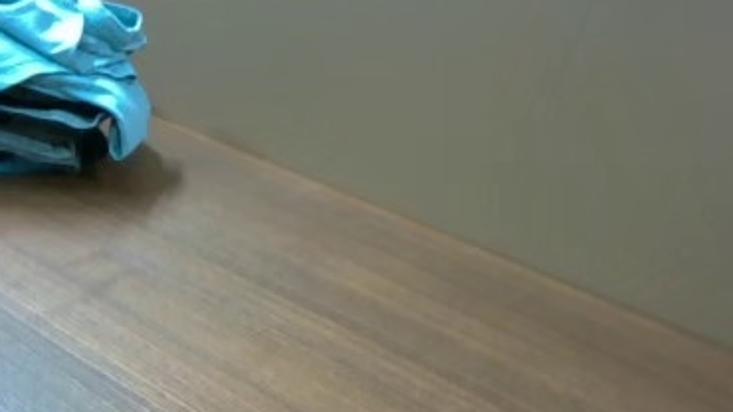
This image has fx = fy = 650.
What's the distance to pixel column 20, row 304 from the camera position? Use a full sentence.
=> Measured from the camera, pixel column 20, row 304 is 41.3 centimeters away.
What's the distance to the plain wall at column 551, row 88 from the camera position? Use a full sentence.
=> Measured from the camera, the plain wall at column 551, row 88 is 58.9 centimeters away.
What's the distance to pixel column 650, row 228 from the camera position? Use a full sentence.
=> Measured from the camera, pixel column 650, row 228 is 58.1 centimeters away.
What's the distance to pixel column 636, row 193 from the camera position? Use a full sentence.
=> Measured from the camera, pixel column 636, row 193 is 57.8 centimeters away.
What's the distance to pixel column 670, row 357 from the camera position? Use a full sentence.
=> Measured from the camera, pixel column 670, row 357 is 53.6 centimeters away.
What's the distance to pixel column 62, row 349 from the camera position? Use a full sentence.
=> Measured from the camera, pixel column 62, row 349 is 38.4 centimeters away.
